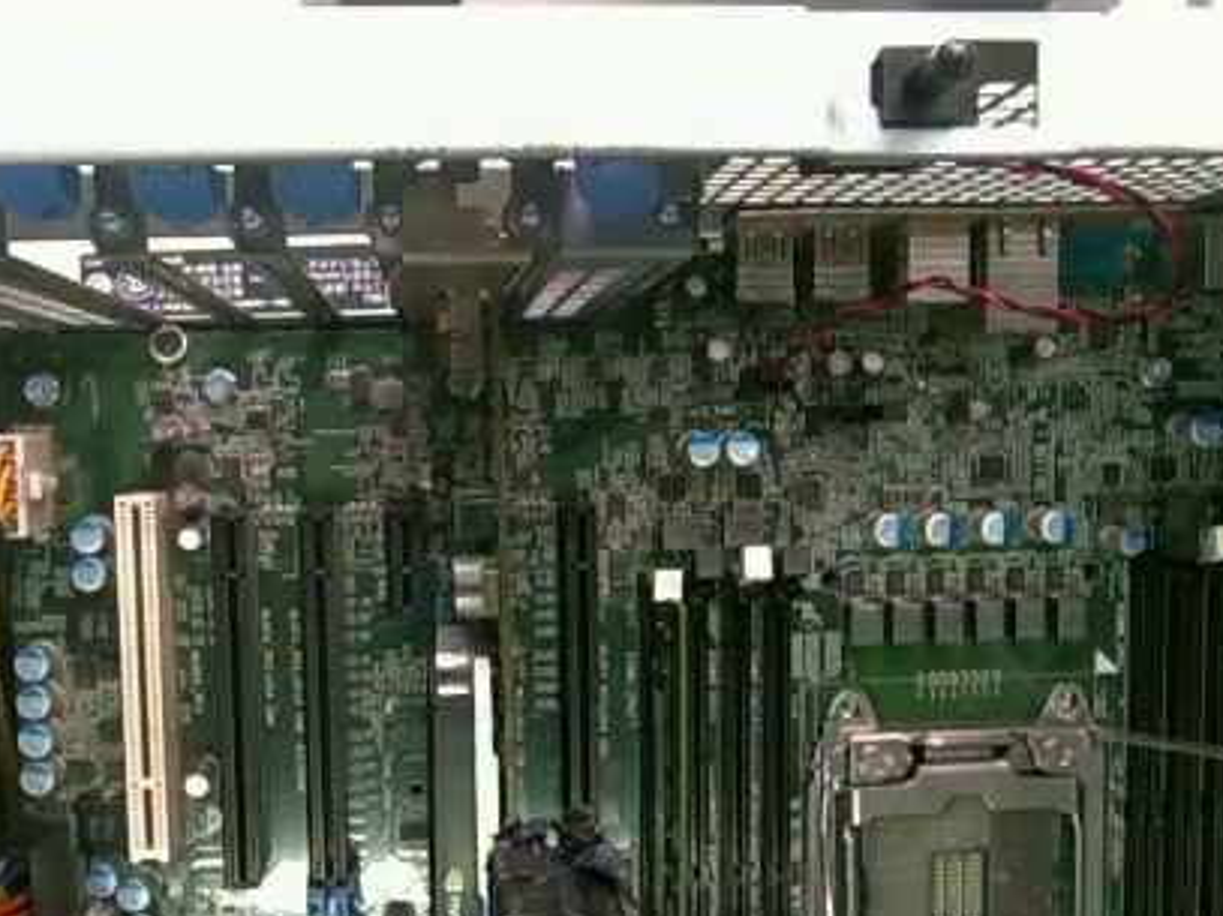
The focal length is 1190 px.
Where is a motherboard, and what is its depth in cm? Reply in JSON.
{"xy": [710, 584], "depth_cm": 27.6}
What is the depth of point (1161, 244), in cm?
28.4
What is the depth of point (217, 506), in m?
0.28
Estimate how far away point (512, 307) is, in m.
0.26
